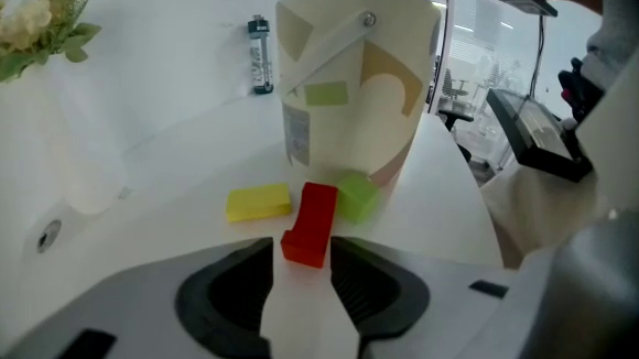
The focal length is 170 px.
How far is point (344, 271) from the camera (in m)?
0.080
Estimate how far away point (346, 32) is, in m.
0.096
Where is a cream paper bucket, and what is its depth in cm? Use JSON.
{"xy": [355, 87], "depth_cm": 11.7}
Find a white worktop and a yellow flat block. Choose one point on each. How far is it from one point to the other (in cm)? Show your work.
White worktop: at (169, 197), depth ≈ 17.1 cm
Yellow flat block: at (257, 204), depth ≈ 14.7 cm
Offset in the image plane ≈ 12.2 cm
Depth offset = 17.1 − 14.7 = 2.4 cm
Distance = √(offset in the image plane² + depth offset²) = √(12.2² + 2.4²) = 12.4 cm
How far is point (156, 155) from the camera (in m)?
0.245
